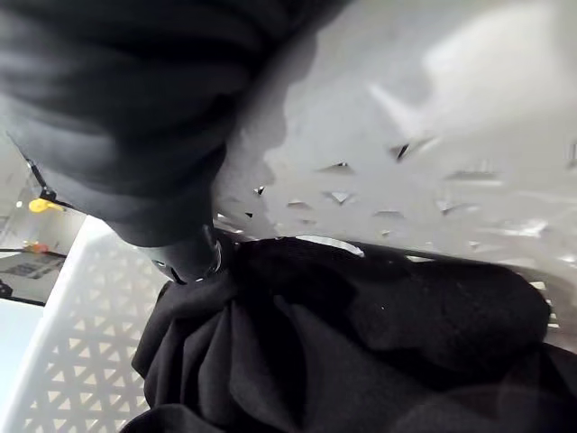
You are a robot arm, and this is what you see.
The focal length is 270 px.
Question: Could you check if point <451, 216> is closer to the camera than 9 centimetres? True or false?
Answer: True.

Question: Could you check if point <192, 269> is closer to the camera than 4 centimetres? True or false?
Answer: False.

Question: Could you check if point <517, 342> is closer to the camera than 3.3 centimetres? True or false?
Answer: False.

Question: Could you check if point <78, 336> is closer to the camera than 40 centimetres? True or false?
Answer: True.

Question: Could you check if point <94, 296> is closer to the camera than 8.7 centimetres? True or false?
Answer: False.

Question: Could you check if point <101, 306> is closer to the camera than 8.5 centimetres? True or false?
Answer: False.

